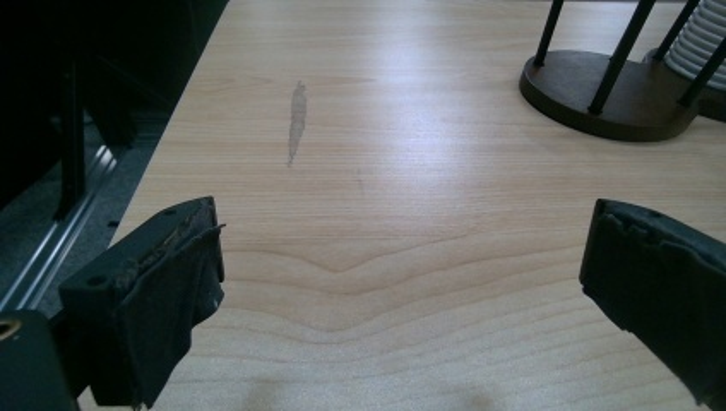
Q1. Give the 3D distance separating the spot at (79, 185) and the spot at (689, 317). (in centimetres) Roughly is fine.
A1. Approximately 141 centimetres.

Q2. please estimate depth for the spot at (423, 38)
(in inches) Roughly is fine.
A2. About 13 inches from the camera.

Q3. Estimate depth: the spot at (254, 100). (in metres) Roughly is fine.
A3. 0.24 metres.

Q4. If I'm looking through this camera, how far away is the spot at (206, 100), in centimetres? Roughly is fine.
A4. It's about 23 centimetres away.

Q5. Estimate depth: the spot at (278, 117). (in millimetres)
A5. Maybe 223 millimetres.

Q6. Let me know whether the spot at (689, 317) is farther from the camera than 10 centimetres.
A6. No.

